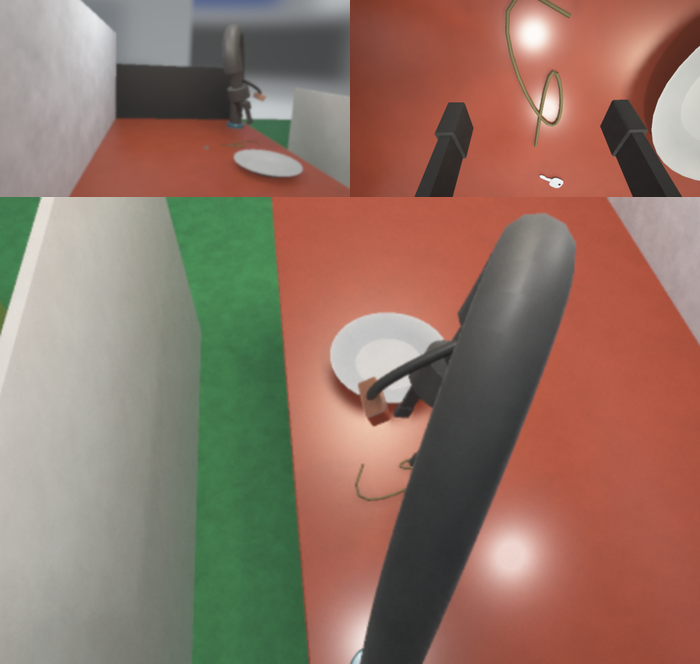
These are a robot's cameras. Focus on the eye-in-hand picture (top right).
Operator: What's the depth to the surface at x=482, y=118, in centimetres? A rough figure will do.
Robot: ~22 cm
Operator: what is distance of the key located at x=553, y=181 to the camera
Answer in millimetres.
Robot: ~253 mm
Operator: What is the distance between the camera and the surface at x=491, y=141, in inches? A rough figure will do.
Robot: ~9 in
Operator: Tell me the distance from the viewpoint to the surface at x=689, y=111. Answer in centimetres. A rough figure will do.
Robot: ~20 cm
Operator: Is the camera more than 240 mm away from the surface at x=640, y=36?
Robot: No
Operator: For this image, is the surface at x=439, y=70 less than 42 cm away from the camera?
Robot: Yes
